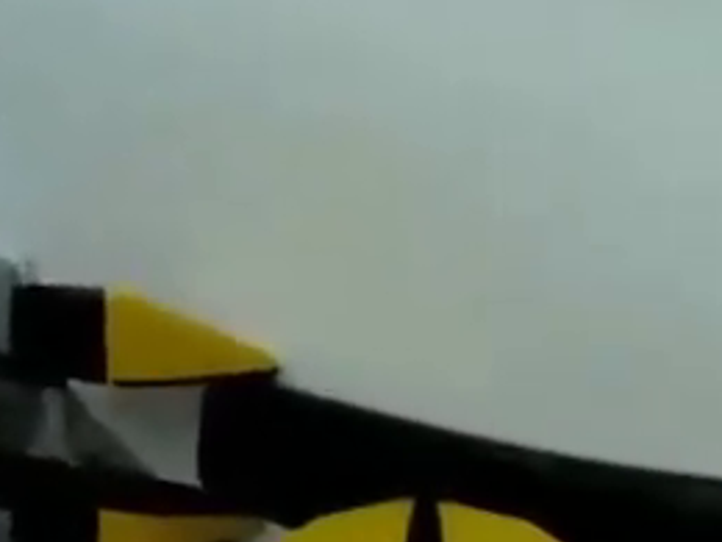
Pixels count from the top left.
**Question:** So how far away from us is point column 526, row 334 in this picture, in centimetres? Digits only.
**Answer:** 14

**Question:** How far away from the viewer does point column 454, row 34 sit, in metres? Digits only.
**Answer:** 0.15

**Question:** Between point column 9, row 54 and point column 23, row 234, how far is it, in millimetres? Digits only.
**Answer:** 105

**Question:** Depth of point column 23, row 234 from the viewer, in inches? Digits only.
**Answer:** 9

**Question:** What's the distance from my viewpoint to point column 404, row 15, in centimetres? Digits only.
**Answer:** 16

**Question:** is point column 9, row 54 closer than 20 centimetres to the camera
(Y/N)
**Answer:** N.

